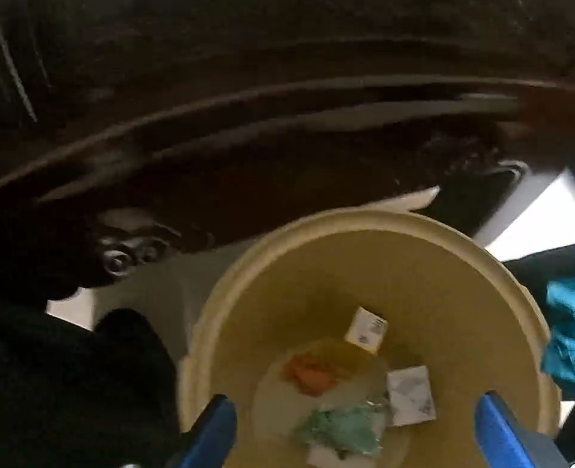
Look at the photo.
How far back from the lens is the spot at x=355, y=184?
Approximately 293 millimetres

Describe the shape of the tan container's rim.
The tan container's rim is round.

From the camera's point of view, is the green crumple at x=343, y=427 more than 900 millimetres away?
No

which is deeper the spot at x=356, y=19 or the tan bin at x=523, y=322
The tan bin at x=523, y=322

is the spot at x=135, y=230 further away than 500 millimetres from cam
No

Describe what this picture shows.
A round tan bin holding small white boxy items and crumpled orange and green pieces sits beside a dark, glossy brown surface, with blue gripper tips at the bottom of the view.

